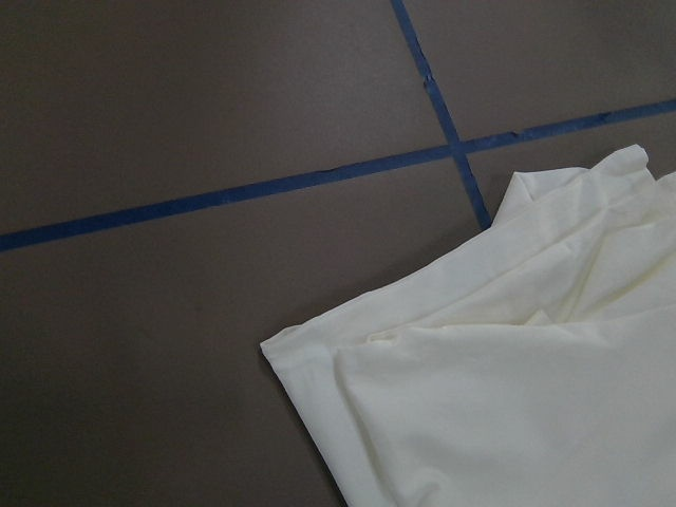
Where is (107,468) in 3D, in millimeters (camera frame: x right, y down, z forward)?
(-123, 113, 261)

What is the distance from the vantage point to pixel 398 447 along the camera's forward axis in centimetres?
27.8

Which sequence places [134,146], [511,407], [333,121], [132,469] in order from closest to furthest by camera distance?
[132,469] → [511,407] → [134,146] → [333,121]

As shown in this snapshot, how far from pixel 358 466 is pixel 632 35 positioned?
0.411 m

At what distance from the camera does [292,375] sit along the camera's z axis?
28.5 cm

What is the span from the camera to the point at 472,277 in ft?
1.037

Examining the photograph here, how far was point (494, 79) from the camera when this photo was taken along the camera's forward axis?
0.378m

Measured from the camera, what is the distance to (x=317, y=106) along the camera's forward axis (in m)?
0.345

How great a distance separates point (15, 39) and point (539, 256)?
376mm

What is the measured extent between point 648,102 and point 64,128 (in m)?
0.435

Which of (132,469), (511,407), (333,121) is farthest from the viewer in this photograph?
(333,121)

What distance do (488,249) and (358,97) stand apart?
14.2 cm

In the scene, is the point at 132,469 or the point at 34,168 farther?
the point at 34,168

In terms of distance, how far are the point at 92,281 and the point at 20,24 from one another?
0.190 m

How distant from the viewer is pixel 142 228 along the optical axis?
0.982 feet

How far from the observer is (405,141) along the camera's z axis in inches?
13.70

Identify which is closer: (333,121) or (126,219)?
(126,219)

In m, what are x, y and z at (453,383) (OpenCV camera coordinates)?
(0.067, 0.075, 0.287)

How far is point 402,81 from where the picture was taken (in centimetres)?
36.3

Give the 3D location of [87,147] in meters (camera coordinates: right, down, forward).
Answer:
(-0.159, -0.069, 0.311)

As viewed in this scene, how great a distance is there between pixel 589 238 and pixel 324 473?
231 millimetres

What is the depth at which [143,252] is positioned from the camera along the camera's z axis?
11.65 inches

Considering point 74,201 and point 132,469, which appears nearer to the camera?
point 132,469
